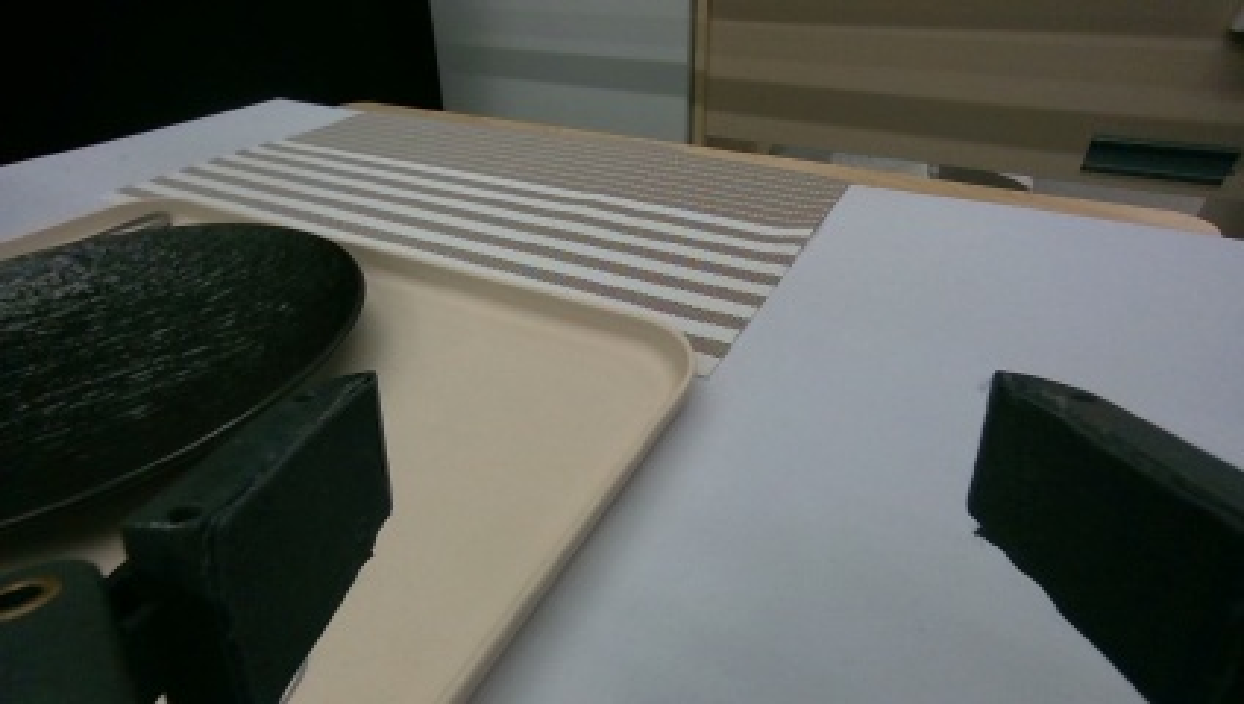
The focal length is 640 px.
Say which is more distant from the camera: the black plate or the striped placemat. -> Of the black plate and the striped placemat, the one with the larger depth is the striped placemat.
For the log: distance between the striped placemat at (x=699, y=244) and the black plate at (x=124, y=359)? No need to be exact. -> Going straight from the striped placemat at (x=699, y=244) to the black plate at (x=124, y=359) covers 27 centimeters.
